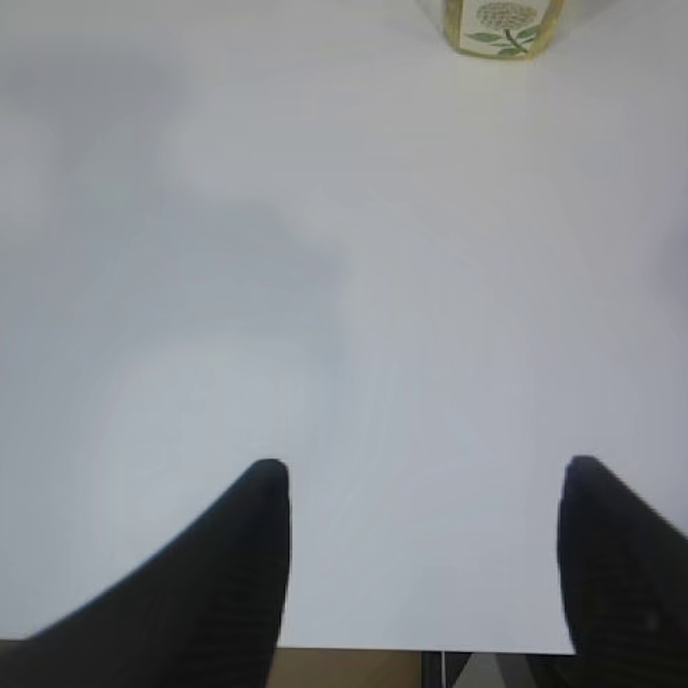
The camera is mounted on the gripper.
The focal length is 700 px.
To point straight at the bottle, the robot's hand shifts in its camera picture up.
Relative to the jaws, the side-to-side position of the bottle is 4 cm right.
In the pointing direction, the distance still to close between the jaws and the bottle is 28 cm.
